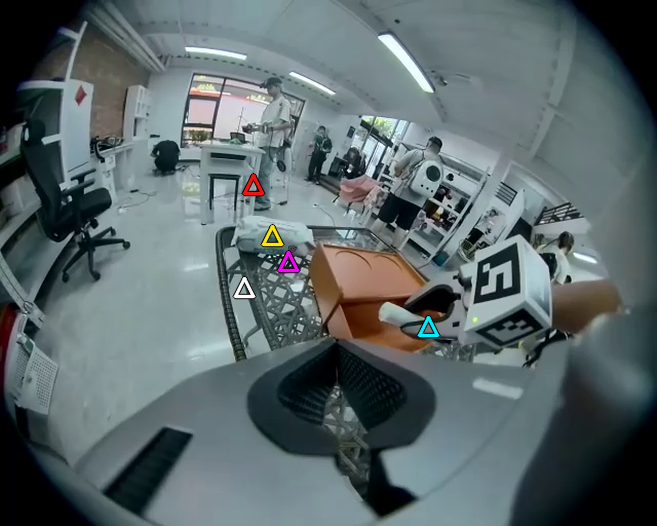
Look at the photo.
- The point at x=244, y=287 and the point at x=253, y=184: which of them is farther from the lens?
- The point at x=253, y=184
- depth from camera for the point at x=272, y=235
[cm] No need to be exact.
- 32 centimetres
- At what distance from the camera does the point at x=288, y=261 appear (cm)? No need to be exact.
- 37 centimetres
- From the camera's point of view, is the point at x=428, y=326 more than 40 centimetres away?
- No
